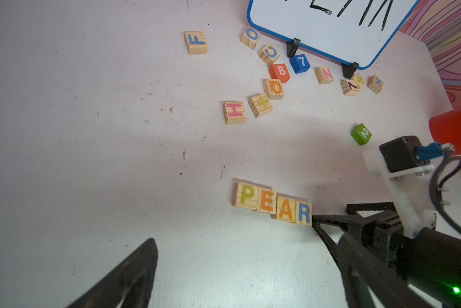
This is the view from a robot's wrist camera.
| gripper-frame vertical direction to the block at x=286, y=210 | down |
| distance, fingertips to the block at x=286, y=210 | 161 millimetres |
